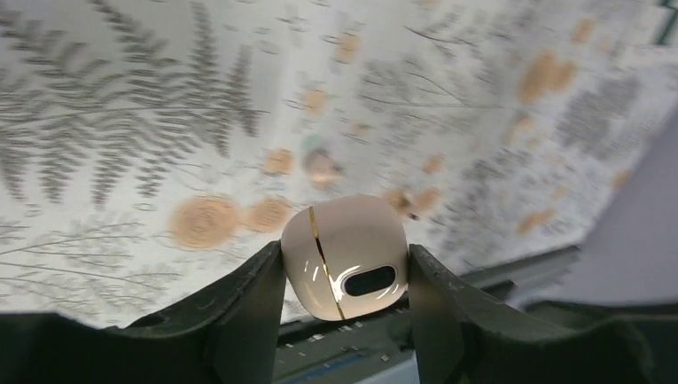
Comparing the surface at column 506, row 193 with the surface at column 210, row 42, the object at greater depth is the surface at column 506, row 193.
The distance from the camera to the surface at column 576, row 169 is 18 in.
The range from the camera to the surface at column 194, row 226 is 9 in.
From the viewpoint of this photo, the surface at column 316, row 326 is 14 in away.
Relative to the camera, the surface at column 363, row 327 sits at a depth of 16 in.
